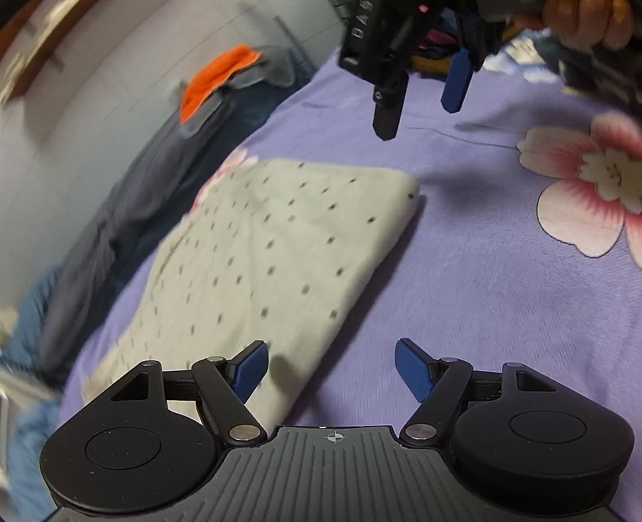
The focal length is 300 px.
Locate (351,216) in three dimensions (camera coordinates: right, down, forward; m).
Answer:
(0.013, -0.039, 0.198)

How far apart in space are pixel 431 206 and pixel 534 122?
0.416 feet

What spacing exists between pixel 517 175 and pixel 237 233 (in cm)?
23.4

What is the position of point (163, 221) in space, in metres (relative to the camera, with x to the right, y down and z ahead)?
(-0.447, -0.140, 0.692)

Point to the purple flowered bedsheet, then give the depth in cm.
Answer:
[462,280], 15.6 cm

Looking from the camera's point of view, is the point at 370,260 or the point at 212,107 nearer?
the point at 370,260

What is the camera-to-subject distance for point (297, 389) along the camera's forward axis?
6.35 inches

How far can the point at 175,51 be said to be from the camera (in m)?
0.880

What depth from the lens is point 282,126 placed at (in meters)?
0.375

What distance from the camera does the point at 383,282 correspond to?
182 mm

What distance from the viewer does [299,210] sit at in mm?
228

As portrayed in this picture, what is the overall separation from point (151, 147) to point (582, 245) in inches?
46.17

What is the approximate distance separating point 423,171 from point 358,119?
0.413 ft

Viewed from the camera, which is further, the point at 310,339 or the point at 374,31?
the point at 310,339

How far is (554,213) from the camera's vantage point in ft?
0.468

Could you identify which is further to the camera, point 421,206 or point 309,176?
point 309,176

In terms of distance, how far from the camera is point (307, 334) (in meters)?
0.171

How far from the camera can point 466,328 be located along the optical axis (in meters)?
0.141
